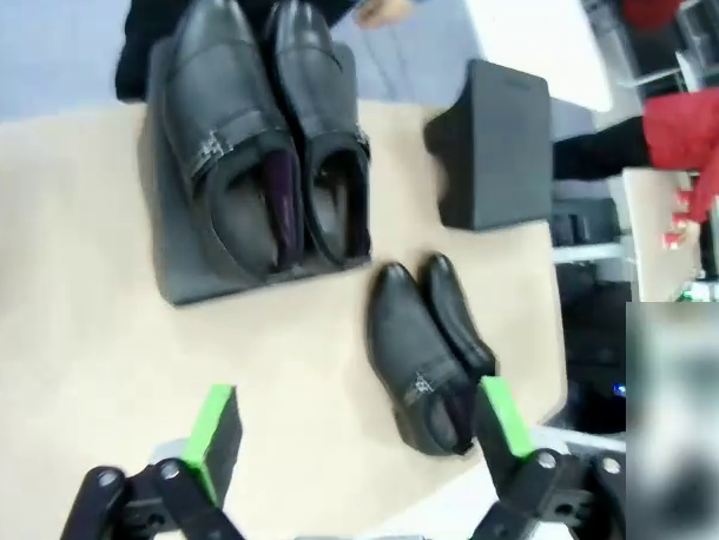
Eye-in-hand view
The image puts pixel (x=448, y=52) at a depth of 184 cm.
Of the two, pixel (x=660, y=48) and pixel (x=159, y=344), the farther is pixel (x=660, y=48).
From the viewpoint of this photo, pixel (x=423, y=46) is 175 cm away.
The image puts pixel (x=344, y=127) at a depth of 37 cm.
